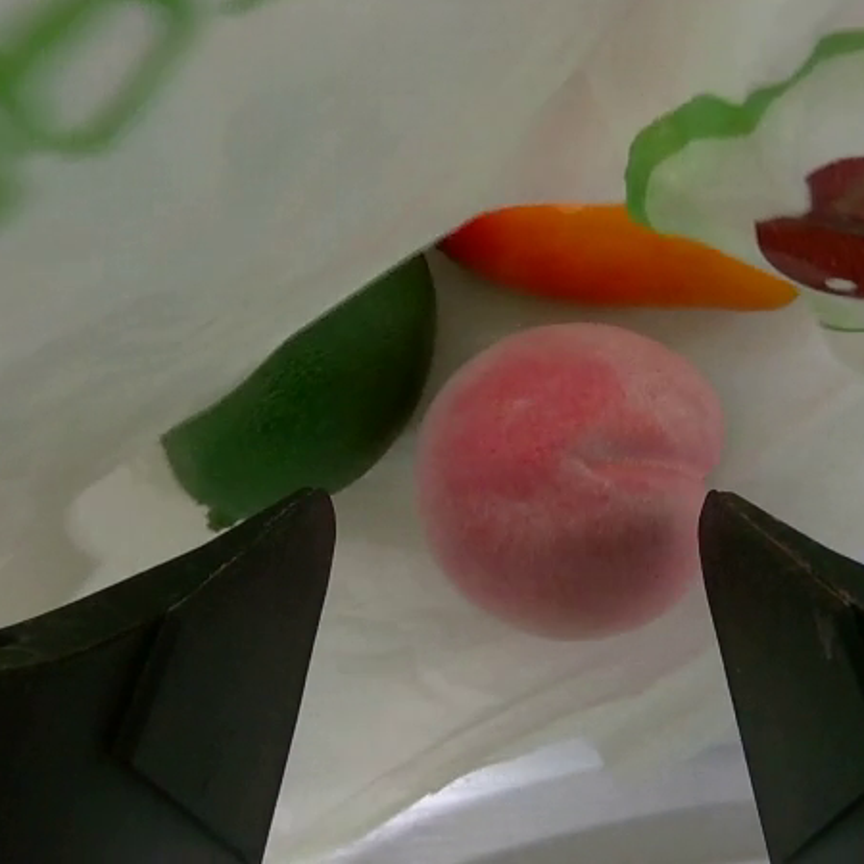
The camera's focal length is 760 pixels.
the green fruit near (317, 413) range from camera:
176 millimeters
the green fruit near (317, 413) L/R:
Left
